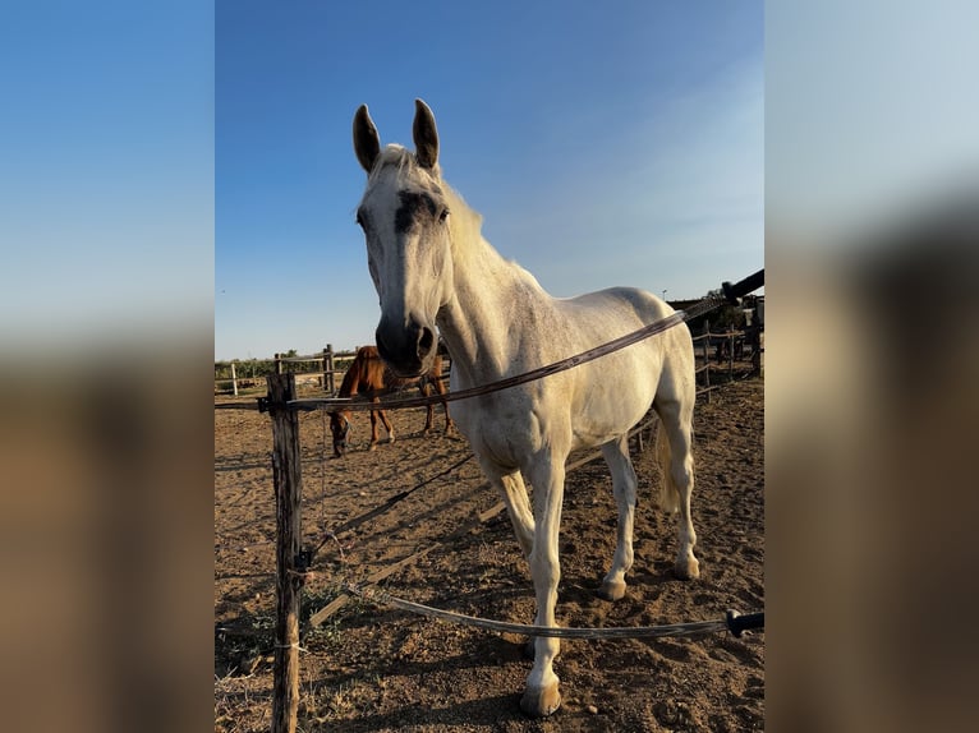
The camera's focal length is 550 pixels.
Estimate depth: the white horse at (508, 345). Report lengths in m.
Maybe 1.99 meters.
